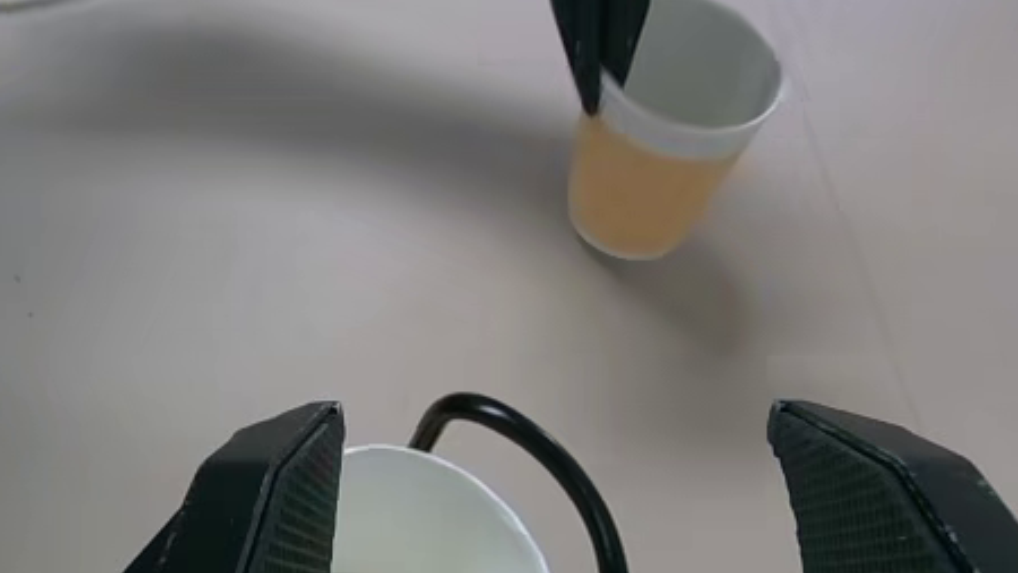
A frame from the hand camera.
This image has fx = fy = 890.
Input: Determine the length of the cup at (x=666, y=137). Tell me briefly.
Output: Somewhere around 104 mm.
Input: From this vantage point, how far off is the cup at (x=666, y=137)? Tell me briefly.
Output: Roughly 311 mm.
